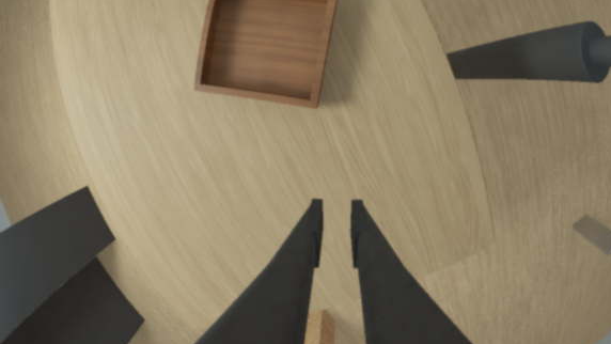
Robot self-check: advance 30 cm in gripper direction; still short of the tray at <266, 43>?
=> Nope
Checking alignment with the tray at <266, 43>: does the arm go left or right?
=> Left
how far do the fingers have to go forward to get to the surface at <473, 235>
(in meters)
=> Approximately 0.147 m
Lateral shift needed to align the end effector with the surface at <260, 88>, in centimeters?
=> Left: 8.2 cm
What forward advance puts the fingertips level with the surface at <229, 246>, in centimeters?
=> Approximately 15.2 cm
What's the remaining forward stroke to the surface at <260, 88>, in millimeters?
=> Approximately 139 mm
